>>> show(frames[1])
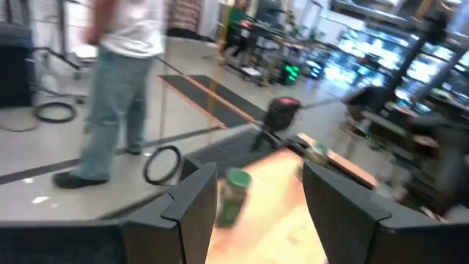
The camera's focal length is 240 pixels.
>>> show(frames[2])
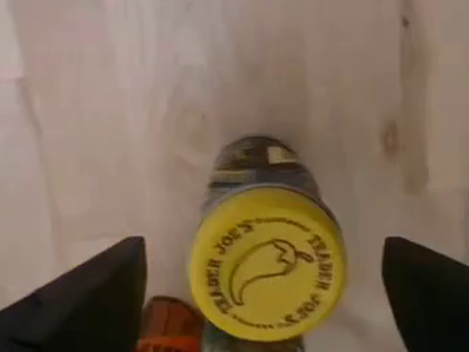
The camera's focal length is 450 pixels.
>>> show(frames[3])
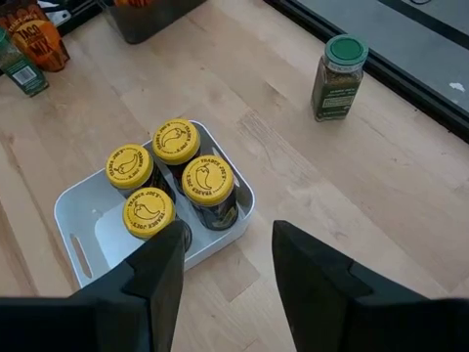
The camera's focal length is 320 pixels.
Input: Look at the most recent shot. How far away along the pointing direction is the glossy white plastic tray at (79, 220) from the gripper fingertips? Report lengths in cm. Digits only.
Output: 25.0
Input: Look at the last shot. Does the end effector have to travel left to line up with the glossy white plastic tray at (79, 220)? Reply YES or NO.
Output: YES.
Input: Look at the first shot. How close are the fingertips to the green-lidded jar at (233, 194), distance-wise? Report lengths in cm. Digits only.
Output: 28.8
